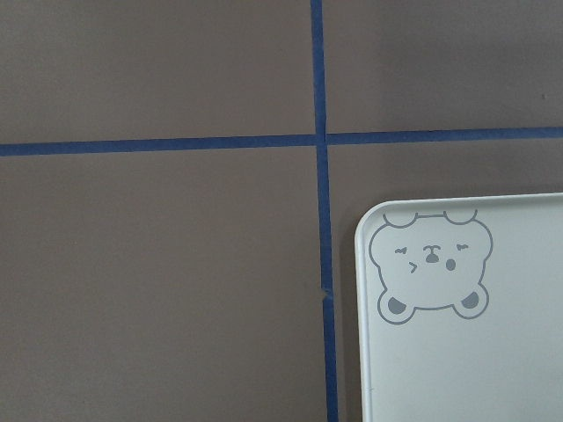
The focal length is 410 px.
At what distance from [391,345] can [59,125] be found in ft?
1.128

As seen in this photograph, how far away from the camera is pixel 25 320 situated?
34.7cm

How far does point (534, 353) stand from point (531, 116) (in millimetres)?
217

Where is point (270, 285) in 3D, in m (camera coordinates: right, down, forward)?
(-0.010, 0.063, 0.359)

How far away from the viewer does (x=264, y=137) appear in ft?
1.168

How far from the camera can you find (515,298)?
0.371 metres

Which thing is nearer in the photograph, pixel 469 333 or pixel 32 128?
pixel 32 128

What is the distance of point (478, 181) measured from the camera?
0.368 m

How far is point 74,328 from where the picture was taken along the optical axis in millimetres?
350

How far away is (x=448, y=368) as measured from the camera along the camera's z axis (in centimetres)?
36.8

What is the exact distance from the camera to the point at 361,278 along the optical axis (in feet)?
1.174

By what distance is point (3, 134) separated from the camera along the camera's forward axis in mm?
342

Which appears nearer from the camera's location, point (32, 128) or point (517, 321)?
point (32, 128)

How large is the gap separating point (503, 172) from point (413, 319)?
6.14 inches

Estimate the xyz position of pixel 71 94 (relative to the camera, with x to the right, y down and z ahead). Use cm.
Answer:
(-17.8, -10.1, 34.5)

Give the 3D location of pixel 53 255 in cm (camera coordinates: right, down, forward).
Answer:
(-19.4, 3.6, 34.7)

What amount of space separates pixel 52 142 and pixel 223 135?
0.474 feet

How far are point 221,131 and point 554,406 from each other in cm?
39.5

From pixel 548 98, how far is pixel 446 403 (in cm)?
29.3

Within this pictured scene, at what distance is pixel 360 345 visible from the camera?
0.359 metres
